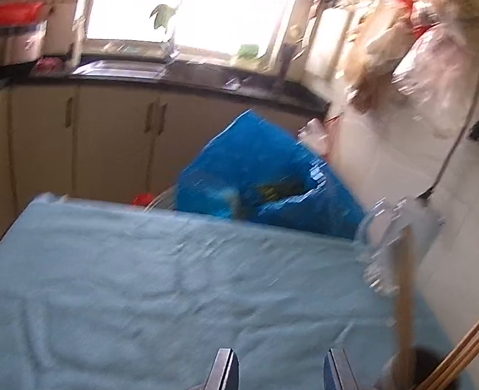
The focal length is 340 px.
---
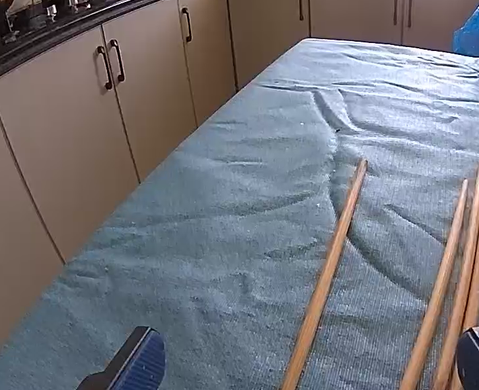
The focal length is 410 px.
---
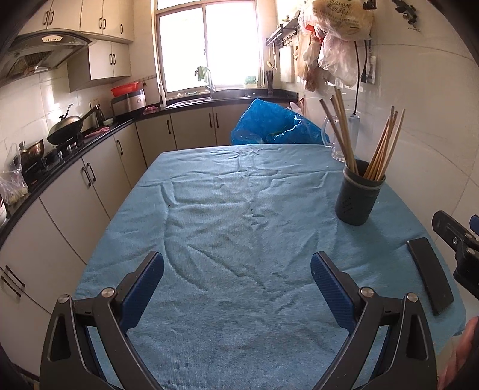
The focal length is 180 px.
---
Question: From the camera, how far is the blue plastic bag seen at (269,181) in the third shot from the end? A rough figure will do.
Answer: 89cm

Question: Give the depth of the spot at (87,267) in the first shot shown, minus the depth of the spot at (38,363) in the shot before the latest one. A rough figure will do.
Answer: 22cm

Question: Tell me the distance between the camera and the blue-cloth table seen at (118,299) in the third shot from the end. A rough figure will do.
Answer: 39cm

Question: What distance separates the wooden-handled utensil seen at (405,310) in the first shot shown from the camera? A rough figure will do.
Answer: 25cm

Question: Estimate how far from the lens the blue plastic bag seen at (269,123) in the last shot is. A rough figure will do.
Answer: 84cm

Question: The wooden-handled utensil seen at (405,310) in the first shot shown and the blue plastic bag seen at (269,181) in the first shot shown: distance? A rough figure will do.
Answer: 65cm

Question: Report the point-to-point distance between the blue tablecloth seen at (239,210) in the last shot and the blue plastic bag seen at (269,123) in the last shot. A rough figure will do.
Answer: 65cm

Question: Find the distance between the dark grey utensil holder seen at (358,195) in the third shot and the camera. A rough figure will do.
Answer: 26cm

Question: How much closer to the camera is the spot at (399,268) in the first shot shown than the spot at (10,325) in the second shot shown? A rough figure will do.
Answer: 60cm

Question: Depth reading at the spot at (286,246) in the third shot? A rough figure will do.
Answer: 27cm

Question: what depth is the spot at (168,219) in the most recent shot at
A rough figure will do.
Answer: 34cm

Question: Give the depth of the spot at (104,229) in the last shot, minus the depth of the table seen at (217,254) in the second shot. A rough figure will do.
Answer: 71cm

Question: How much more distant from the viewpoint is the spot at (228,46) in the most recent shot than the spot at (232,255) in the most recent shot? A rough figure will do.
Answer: 118cm

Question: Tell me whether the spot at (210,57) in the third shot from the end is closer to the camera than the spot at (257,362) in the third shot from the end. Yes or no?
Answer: no

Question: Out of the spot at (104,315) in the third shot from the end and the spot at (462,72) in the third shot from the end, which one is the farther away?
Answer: the spot at (462,72) in the third shot from the end

